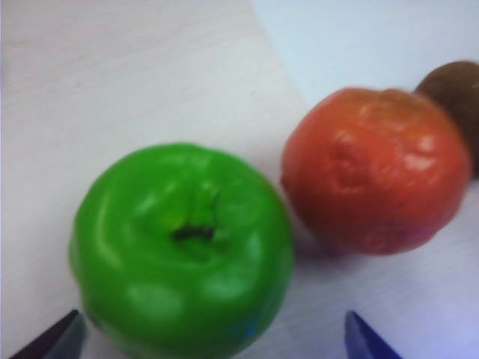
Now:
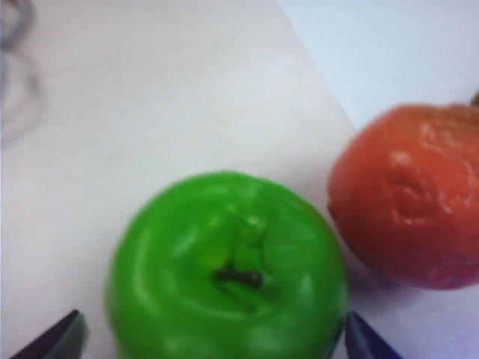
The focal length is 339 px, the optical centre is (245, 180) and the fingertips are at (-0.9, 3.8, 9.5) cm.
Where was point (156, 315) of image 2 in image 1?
[115, 265]
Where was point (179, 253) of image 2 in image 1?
[138, 214]
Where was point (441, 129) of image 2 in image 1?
[376, 110]
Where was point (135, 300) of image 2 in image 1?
[96, 252]
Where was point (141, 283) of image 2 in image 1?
[101, 237]
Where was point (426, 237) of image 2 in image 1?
[359, 204]
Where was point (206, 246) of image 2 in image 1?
[164, 208]
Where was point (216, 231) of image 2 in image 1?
[173, 195]
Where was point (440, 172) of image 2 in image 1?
[372, 147]
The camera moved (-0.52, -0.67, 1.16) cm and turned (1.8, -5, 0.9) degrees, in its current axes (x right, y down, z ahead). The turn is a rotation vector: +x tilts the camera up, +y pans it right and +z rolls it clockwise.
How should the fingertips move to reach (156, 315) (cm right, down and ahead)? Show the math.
In image 1: (115, 265)
Lens distortion: small
Without the rotation = (115, 265) rotated by (-1.8, 5, -0.9) degrees = (148, 276)
Parallax in y = 276 - 315 = -39 px
Pixels from centre = 276 - 180 = 96 px
Depth = (focal length * move down - pixels from centre * move ahead) / parallax = (339 * (-0.67) - 96 * 1.16) / (-39) = (-227.13 - 111.36) / (-39) = -338.49 / (-39) = 8.7 cm
Right of the camera = (x - centre x) * depth / focal length = (156 - 245) * 8.7 / 339 = -2.3 cm
Down from the camera = (y - centre y) * depth / focal length = (315 - 180) * 8.7 / 339 = 3.5 cm
From the fingertips = (right, down, depth) - fingertips = (-2.3, 3.5, 8.7) - (-0.9, 3.8, 9.5) = (-1.4, -0.3, -0.8) cm
Between the fingers? yes
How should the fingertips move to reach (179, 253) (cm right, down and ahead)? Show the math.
In image 1: (138, 214)
Lens distortion: small
Without the rotation = (138, 214) rotated by (-1.8, 5, -0.9) degrees = (170, 225)
Parallax in y = 225 - 253 = -28 px
Pixels from centre = 225 - 180 = 45 px
Depth = (focal length * move down - pixels from centre * move ahead) / parallax = (339 * (-0.67) - 45 * 1.16) / (-28) = (-227.13 - 52.2) / (-28) = -279.33 / (-28) = 10.0 cm
Right of the camera = (x - centre x) * depth / focal length = (179 - 245) * 10.0 / 339 = -1.9 cm
Down from the camera = (y - centre y) * depth / focal length = (253 - 180) * 10.0 / 339 = 2.2 cm
From the fingertips = (right, down, depth) - fingertips = (-1.9, 2.2, 10.0) - (-0.9, 3.8, 9.5) = (-1.0, -1.6, 0.5) cm
Between the fingers? maybe
